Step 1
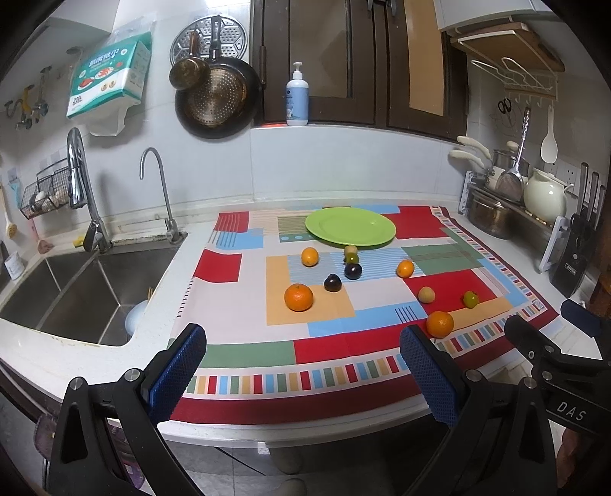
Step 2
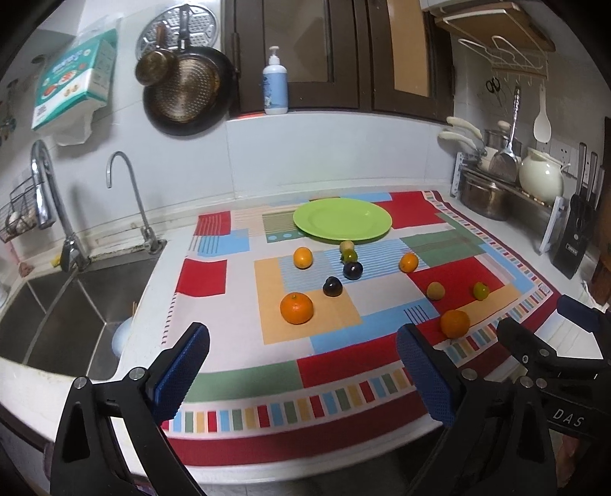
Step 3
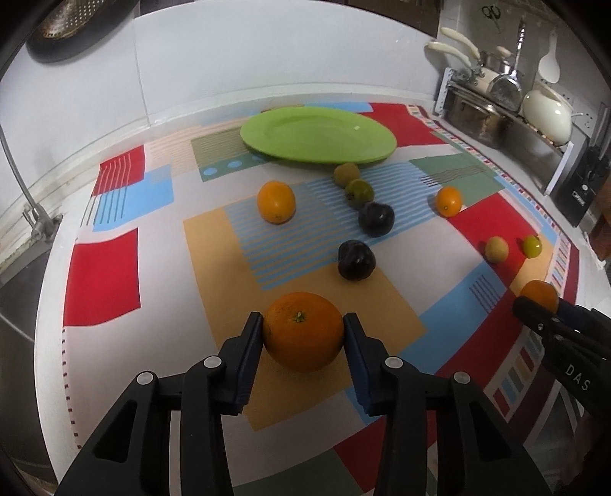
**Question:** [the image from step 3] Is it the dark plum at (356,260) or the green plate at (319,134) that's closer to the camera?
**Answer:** Should be the dark plum.

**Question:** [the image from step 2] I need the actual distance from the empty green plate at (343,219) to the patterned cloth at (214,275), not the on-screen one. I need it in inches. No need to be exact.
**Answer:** Looks like 12 inches.

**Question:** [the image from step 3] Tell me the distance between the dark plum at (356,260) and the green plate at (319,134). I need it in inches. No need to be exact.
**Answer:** About 10 inches apart.

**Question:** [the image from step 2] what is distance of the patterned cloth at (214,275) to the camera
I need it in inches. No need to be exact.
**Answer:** It's roughly 15 inches from the lens.

